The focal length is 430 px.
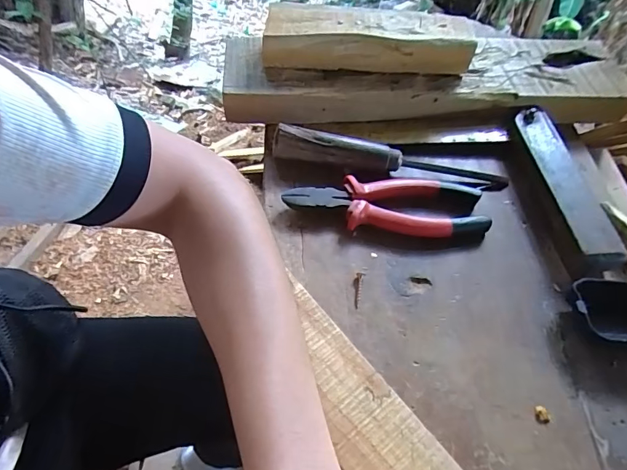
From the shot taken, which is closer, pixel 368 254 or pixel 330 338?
pixel 330 338

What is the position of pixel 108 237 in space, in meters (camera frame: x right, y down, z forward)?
(-0.613, 0.008, 1.250)

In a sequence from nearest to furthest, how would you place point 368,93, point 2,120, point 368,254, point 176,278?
point 2,120 < point 368,254 < point 368,93 < point 176,278

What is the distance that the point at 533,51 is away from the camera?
1.691 ft

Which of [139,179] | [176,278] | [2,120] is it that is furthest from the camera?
[176,278]

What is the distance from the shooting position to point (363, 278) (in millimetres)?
363

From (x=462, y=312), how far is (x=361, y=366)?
10.3cm

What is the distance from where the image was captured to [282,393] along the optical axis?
23.7cm

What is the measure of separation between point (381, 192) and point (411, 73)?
0.15 metres

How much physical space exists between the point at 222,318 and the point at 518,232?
0.29 metres

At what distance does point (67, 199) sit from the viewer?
0.809 feet

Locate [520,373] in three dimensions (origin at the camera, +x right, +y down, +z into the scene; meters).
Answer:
(0.157, 0.106, 0.336)

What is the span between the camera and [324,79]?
17.80 inches

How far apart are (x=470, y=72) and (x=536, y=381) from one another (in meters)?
0.32

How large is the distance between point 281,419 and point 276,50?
35.5 cm

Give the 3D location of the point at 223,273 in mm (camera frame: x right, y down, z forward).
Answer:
(-58, 25, 274)

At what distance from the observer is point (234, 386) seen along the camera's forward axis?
24.1cm

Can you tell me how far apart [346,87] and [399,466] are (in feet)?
1.13

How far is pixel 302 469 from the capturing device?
0.725 feet

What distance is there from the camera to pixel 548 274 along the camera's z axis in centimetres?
39.0

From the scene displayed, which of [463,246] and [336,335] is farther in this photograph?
[463,246]

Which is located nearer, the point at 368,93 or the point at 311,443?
the point at 311,443

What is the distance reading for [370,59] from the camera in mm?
449
